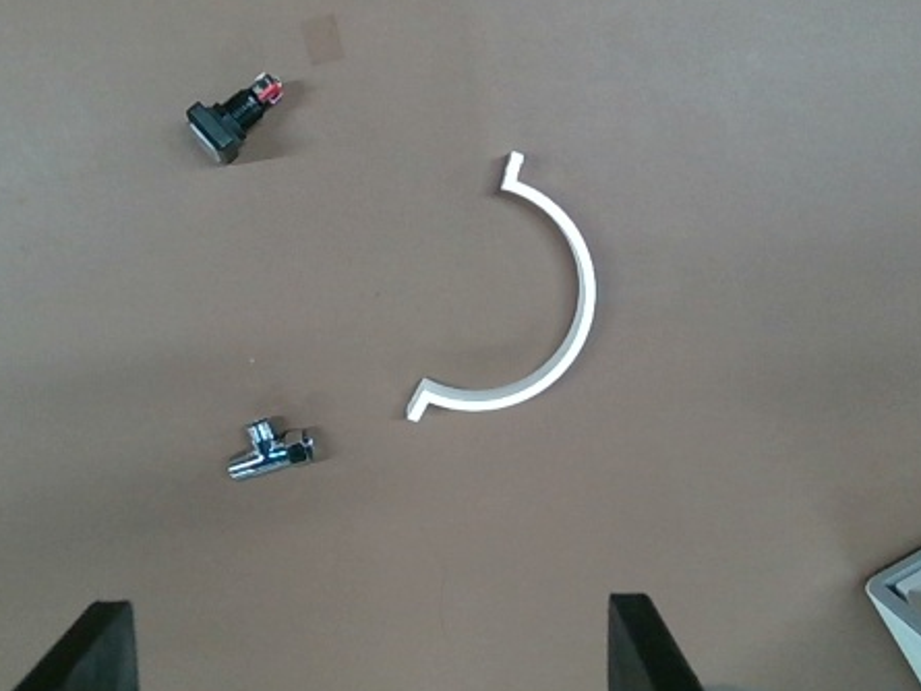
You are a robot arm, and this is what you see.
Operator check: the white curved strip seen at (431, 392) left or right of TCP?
right
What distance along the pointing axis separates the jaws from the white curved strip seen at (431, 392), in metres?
approximately 0.389 metres
